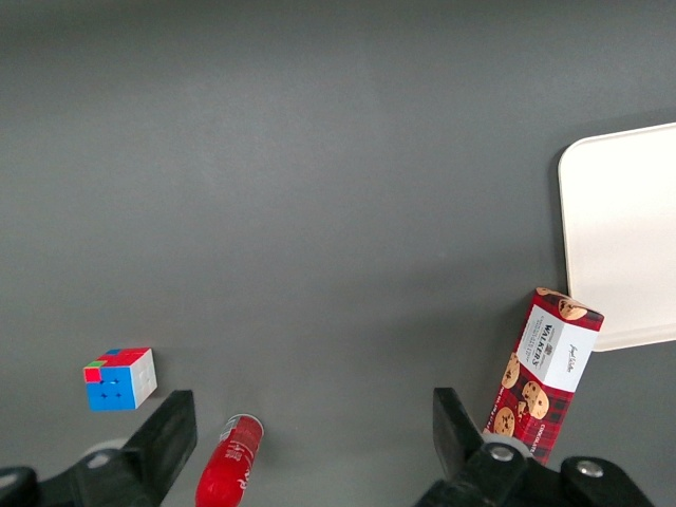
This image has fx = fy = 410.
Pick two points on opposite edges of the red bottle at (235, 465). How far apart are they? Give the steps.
Physical size ≈ 4.7 cm
Edges: (210, 456), (250, 470)
Apparent size = √((250 − 210)² + (470 − 456)²) = 42 px
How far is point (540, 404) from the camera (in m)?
0.455
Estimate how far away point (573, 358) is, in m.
0.446
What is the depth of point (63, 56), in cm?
46.7
